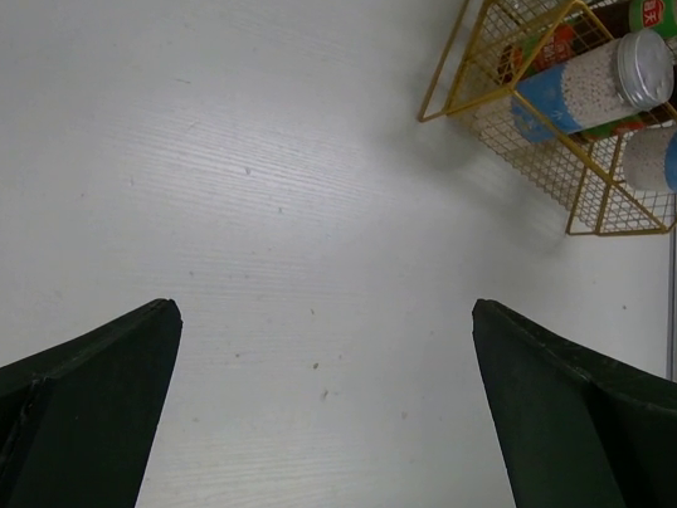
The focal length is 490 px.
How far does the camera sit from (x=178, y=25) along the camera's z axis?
0.376 m

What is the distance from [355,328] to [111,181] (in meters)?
0.233

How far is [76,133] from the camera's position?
13.39 inches

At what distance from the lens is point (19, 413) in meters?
0.078

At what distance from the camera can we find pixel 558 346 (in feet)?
0.329

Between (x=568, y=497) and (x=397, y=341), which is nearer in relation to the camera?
(x=568, y=497)

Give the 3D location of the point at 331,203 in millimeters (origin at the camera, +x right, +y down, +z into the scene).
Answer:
(-6, -45, 437)

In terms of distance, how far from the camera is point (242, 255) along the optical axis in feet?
1.298

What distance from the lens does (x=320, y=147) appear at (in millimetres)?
433

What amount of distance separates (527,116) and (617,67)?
84mm

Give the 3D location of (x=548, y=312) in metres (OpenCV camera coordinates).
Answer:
(0.247, 0.069, 0.574)

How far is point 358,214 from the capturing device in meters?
0.450

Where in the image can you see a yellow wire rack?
[480,43]

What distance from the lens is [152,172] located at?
14.33 inches

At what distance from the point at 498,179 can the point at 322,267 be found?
0.784 ft

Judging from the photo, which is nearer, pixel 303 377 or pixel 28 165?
pixel 28 165

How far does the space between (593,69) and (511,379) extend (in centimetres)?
34.4

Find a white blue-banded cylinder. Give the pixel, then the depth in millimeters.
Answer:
(593, 88), 374 millimeters

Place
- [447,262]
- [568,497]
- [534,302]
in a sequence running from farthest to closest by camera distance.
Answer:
[534,302] → [447,262] → [568,497]
